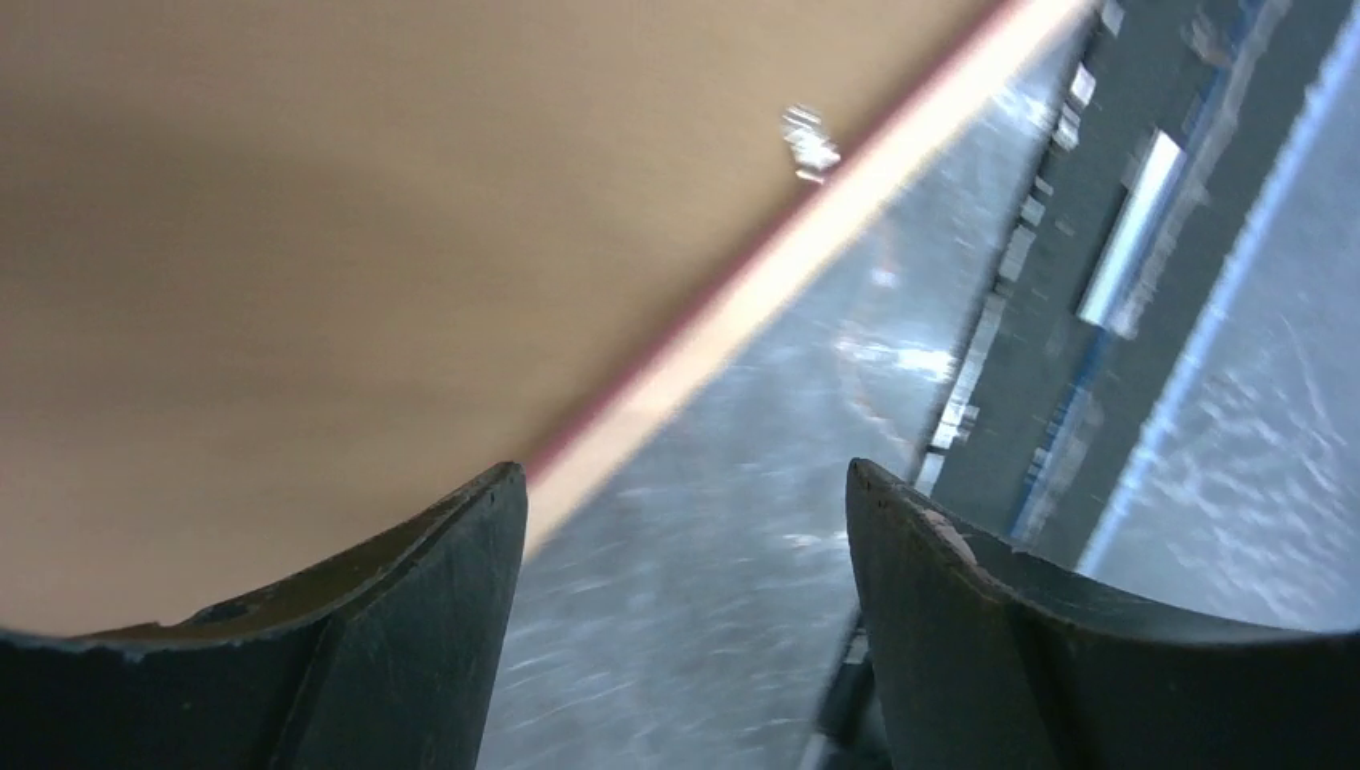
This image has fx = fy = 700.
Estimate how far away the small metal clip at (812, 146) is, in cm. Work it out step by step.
Physical span ≈ 2.1 cm
Edges: (798, 106), (824, 180)
Span in pixels = √((824 − 798)² + (180 − 106)²) = 78 px
Depth = focal length × physical span ÷ span in pixels = 700 × 2.1 ÷ 78 = 18.8 cm
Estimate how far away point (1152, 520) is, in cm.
33.4
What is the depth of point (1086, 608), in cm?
7.1
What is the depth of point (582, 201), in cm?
17.0
